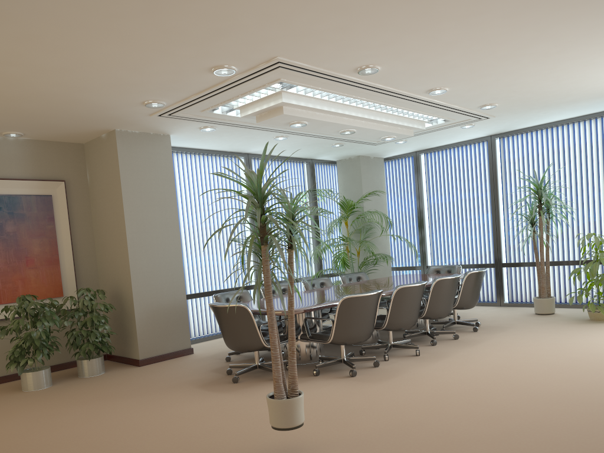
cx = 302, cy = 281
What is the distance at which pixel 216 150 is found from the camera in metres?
8.42

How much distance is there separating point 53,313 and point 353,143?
17.5 ft

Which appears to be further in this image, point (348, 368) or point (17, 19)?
point (348, 368)

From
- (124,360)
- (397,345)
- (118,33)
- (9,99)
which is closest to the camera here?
(118,33)

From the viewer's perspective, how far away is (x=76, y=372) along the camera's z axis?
6.72 metres

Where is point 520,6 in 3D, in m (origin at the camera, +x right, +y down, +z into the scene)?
(1.65, -2.07, 3.92)

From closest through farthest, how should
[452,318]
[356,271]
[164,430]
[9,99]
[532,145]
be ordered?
1. [164,430]
2. [9,99]
3. [452,318]
4. [532,145]
5. [356,271]

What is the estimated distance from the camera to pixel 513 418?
3815 millimetres

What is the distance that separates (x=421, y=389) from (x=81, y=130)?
510 cm

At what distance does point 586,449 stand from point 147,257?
543 cm

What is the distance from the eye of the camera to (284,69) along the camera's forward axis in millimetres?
4838

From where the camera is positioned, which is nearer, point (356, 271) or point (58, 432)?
point (58, 432)

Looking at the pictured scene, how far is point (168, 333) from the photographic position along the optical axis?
706cm

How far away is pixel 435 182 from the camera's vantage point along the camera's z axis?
33.2 ft

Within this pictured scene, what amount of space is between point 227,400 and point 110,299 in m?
3.08

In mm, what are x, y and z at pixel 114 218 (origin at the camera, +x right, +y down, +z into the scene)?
(-2464, -830, 6822)

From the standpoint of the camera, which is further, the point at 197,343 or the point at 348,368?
the point at 197,343

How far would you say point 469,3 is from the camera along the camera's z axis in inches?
149

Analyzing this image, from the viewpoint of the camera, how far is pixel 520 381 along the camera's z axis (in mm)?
4720

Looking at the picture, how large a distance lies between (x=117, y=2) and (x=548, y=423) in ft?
13.3

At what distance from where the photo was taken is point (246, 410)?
14.9ft

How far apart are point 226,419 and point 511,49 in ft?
13.9

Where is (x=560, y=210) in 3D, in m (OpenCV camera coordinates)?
(3.87, -1.07, 7.80)
